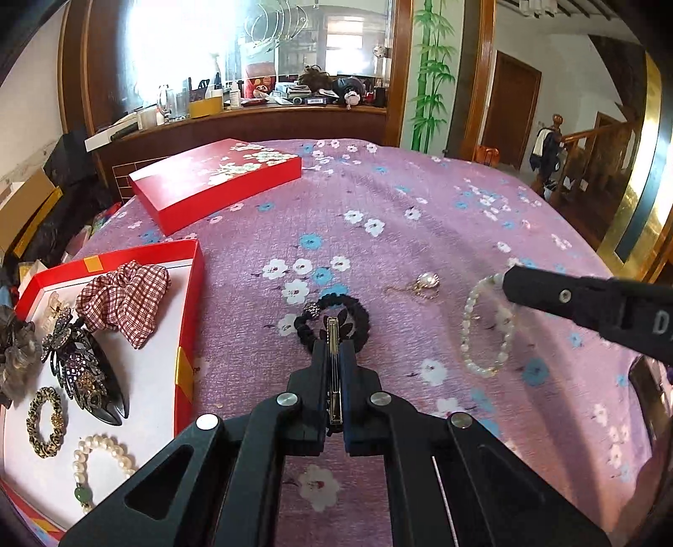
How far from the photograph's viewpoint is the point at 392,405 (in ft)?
0.25

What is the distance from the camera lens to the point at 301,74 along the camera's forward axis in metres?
0.59

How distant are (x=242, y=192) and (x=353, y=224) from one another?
0.525ft

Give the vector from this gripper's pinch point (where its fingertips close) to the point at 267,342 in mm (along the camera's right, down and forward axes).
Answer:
(-47, 8, 45)

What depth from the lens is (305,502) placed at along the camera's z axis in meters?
0.10

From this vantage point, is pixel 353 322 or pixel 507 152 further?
pixel 507 152

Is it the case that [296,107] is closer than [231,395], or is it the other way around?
[231,395]

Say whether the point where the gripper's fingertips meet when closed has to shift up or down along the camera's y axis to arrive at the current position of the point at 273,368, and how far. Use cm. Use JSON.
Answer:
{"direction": "down", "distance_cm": 2.3}

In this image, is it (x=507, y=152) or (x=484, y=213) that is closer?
(x=484, y=213)

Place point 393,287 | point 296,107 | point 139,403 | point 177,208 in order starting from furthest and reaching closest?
point 296,107, point 177,208, point 393,287, point 139,403

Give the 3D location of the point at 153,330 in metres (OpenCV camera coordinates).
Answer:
(-0.140, 0.038, 0.162)

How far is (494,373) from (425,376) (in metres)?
0.06

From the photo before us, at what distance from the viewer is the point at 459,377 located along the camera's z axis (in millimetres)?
157

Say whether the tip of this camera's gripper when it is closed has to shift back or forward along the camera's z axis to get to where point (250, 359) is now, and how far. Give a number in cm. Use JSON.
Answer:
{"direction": "forward", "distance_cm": 3.3}

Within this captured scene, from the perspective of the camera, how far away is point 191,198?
267mm

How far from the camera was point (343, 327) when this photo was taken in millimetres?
184

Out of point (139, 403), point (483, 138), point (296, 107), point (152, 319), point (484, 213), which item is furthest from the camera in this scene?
point (483, 138)

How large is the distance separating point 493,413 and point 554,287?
0.11 meters

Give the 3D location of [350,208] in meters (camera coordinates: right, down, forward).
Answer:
(0.020, -0.092, 0.319)

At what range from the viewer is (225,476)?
2.17 inches

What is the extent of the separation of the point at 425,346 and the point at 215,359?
150 millimetres

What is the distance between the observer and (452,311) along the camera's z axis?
0.664ft

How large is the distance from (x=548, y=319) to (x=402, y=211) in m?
0.22

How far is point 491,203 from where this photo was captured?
38.3 cm

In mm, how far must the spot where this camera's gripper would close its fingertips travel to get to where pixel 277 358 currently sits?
55

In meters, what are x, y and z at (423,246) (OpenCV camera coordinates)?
(0.095, -0.037, 0.264)

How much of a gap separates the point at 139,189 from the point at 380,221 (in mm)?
356
